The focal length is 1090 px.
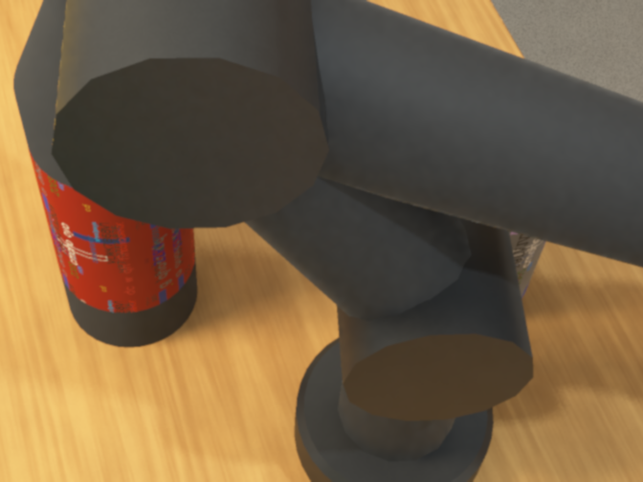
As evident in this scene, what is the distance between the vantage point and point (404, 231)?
0.404 metres

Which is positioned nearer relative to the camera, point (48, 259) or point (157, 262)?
point (157, 262)

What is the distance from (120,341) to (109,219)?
122 millimetres

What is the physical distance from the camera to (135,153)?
1.050ft

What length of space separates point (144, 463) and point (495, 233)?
0.802 ft

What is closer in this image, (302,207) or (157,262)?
(302,207)

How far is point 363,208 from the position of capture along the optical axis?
384 millimetres

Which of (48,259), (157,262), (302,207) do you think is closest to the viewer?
(302,207)

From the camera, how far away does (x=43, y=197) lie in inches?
21.10

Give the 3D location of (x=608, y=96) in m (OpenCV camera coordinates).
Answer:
(0.105, -0.053, 0.398)

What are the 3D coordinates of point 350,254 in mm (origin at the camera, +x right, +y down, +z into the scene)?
(11, 5, 397)

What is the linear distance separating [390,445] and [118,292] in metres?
0.164

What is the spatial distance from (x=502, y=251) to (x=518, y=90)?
11.1 cm

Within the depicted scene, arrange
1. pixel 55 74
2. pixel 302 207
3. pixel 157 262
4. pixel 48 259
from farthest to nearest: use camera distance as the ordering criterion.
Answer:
pixel 48 259 → pixel 157 262 → pixel 55 74 → pixel 302 207

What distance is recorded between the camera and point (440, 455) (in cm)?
56.5

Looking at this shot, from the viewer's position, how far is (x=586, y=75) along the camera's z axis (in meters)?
1.943

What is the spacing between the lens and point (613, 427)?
61.8 cm

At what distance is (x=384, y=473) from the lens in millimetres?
557

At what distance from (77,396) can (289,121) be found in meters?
0.345

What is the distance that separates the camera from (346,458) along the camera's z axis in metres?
0.561

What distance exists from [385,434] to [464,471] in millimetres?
53

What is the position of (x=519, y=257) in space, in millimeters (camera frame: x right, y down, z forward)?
(108, 9, 595)
